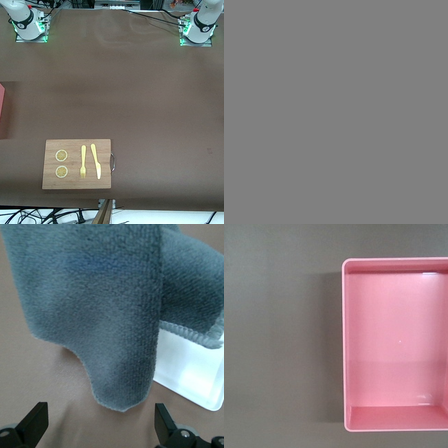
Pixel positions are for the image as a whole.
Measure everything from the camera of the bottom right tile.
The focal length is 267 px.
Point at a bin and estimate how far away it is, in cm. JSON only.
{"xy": [413, 343], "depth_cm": 57.5}
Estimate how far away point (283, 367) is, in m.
0.59
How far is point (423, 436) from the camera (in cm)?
63.7
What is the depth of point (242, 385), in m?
0.61
